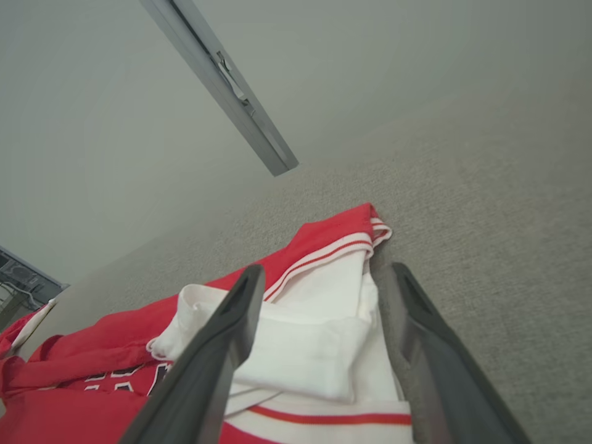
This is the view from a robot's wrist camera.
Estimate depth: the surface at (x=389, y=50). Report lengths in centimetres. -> The surface at (x=389, y=50) sits about 53.2cm away.
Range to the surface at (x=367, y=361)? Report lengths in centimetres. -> Around 12.1cm.
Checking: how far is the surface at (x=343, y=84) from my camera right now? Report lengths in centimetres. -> The depth is 58.3cm.
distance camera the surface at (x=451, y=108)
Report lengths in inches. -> Depth: 11.4in.
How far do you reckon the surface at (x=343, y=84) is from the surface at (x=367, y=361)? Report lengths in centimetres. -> It's about 56.2cm.
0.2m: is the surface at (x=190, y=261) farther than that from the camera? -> yep
